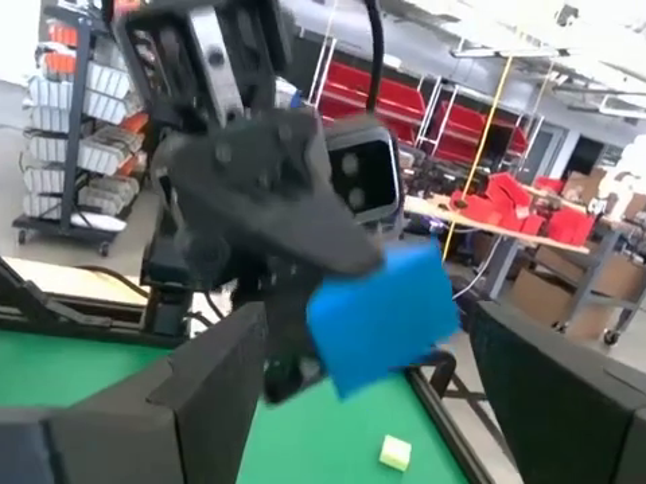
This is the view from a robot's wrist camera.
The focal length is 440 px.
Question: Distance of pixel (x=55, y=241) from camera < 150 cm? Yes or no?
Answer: No

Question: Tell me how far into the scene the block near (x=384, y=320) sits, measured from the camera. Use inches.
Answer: Roughly 4.4 in

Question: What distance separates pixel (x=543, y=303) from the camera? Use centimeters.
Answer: Roughly 332.9 cm

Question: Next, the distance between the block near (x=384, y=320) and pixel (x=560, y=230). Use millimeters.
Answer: Roughly 2929 mm

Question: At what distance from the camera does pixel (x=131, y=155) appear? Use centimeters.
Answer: Roughly 267.1 cm

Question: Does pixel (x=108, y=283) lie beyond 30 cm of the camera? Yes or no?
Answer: Yes

